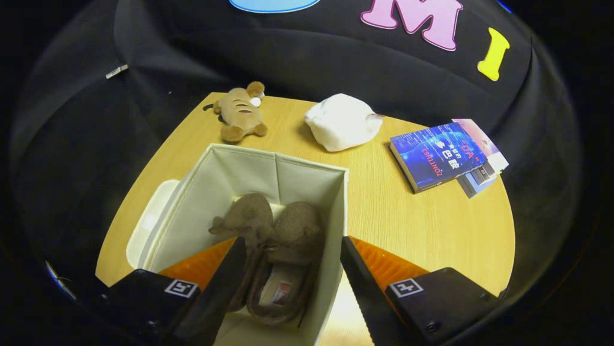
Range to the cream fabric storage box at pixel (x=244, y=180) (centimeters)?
30.0 cm
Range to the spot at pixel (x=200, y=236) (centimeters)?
23.7 cm
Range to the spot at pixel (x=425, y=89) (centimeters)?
56.6 cm
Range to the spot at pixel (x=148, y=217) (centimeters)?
31.0 cm
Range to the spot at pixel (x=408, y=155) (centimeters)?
44.2 cm
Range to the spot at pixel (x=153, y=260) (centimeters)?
14.0 cm
